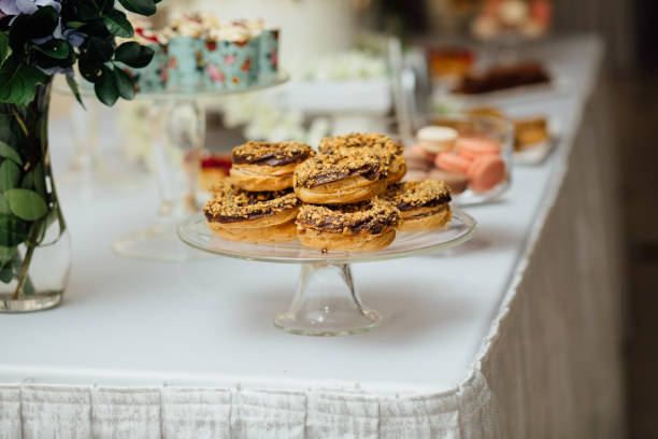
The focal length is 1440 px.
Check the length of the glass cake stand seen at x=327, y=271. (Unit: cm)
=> Around 26.4 cm.
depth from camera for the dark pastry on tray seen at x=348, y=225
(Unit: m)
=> Around 1.245 m.
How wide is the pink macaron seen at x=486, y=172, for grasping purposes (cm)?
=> Around 4.8 cm.
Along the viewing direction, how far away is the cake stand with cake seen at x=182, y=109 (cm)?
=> Around 166.3 cm.
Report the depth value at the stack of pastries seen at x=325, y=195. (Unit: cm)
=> Around 127.0 cm.
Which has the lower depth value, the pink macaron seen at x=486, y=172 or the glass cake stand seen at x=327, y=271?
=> The glass cake stand.
